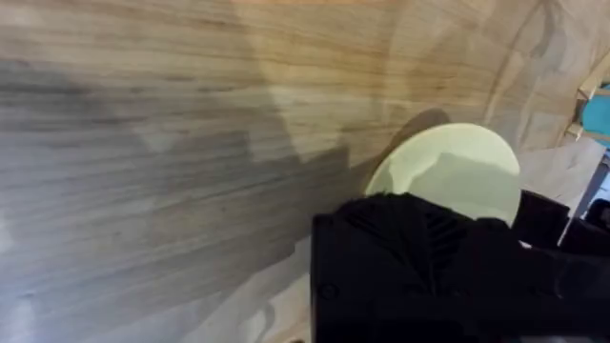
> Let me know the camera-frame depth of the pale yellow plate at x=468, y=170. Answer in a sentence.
Seen from the camera, the pale yellow plate at x=468, y=170 lies at a depth of 204 millimetres.
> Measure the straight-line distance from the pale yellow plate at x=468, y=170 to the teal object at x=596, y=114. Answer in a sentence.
In the real scene, the pale yellow plate at x=468, y=170 and the teal object at x=596, y=114 are separated by 398 millimetres, point to point.
